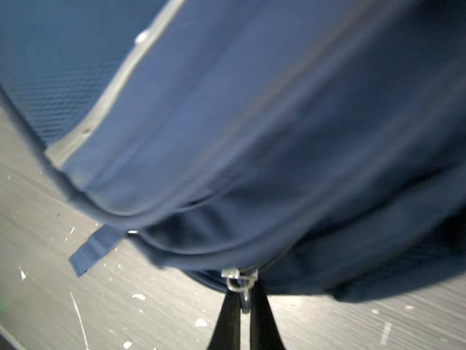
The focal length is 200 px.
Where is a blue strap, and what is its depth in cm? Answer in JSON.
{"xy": [107, 236], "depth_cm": 22.0}
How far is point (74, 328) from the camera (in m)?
0.25
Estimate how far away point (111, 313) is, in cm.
22.8
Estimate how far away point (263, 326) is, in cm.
6.6
